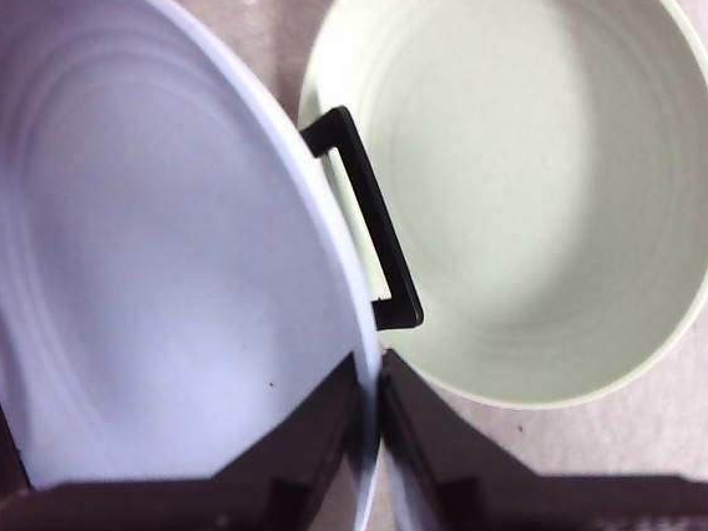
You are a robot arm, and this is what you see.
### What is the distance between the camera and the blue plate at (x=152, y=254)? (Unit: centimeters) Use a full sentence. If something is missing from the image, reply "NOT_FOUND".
In camera coordinates, the blue plate at (x=152, y=254) has a depth of 17.5 cm.

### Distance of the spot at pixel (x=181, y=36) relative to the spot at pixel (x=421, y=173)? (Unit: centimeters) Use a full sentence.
The vector from the spot at pixel (x=421, y=173) to the spot at pixel (x=181, y=36) has a length of 15.9 cm.

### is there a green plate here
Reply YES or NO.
YES

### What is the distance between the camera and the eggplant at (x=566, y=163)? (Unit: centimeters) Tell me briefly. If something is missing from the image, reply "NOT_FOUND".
NOT_FOUND

